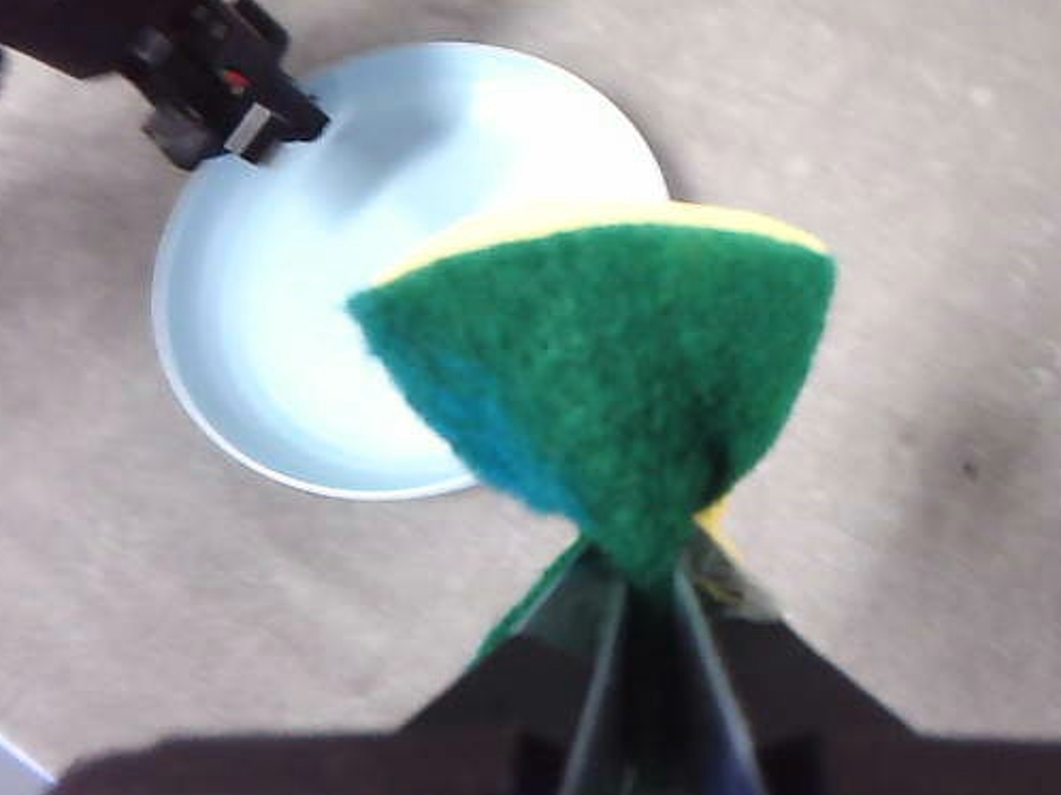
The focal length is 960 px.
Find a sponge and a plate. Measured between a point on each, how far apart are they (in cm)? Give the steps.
Sponge: at (606, 357), depth ~ 11.0 cm
Plate: at (442, 133), depth ~ 41.8 cm
Difference across the image ~ 13.1 cm
Depth difference = 41.8 - 11.0 = 30.8 cm
Straight-line distance = sqrt(difference across the image**2 + depth difference**2) = sqrt(13.1**2 + 30.8**2) = 33.5 cm
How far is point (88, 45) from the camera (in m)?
0.298
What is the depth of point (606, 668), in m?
0.092
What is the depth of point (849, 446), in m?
0.356
